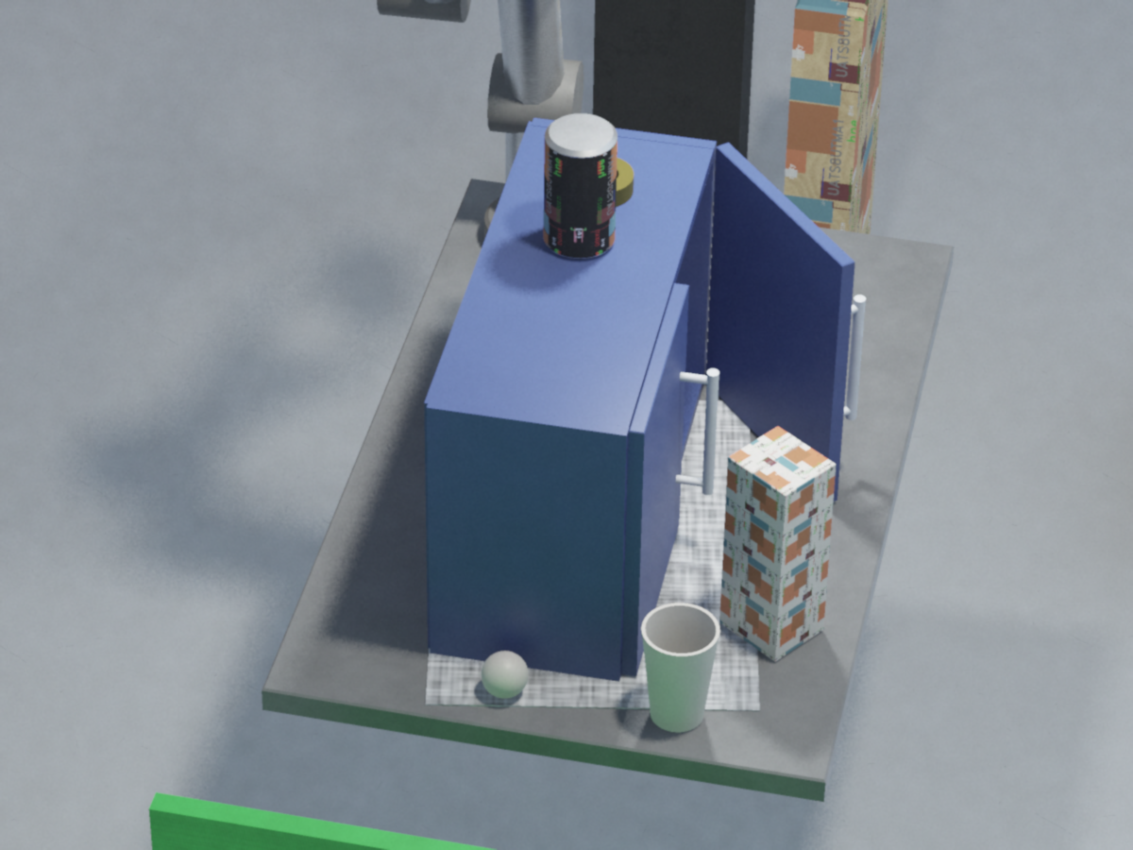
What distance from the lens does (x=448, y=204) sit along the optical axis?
547.9cm

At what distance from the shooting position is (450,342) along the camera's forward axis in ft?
11.305

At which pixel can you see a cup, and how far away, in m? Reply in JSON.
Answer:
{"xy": [679, 663], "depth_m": 3.418}

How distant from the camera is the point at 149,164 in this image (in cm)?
554.4

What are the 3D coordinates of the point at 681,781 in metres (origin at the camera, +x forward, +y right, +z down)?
(4.597, 0.136, 0.423)

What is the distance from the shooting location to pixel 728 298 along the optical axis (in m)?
3.763

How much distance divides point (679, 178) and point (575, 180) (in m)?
0.188

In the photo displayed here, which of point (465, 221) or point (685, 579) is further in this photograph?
point (465, 221)

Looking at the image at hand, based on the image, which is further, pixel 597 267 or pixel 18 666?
pixel 18 666

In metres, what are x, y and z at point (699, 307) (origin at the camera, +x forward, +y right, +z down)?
(3.801, 0.130, -0.115)

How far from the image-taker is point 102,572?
4870 mm

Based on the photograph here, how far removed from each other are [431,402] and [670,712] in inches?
14.11

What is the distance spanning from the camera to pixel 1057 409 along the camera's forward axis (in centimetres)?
514.3

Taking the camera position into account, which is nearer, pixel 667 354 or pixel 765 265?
pixel 667 354

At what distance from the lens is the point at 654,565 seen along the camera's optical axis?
11.658ft

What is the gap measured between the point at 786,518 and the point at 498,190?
79.6 cm

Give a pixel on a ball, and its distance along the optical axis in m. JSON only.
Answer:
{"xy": [504, 674], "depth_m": 3.487}

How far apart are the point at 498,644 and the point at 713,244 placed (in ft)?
1.573

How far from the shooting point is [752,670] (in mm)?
3548
